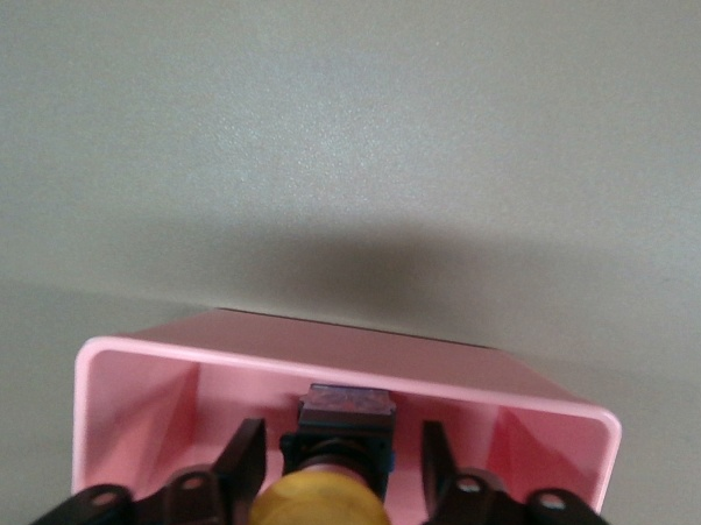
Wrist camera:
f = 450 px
(1) Lateral offset direction of the pink box at (128, 397) relative to the TCP: left or right?
Solution: left
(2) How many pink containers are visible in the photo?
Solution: One
(3) Tell me the distance from the viewpoint to the pink box at (128, 397). Answer in inches.
Solution: 5.2
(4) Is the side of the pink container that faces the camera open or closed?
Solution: Open
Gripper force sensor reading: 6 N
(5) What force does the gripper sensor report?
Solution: The gripper force sensor reports 6 N.
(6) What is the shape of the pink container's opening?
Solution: Rectangular with rounded corners
(7) Relative to my fingertips, how far to the side is the spot at (320, 512) in inches? Use signs: + is right.
Solution: -0.1
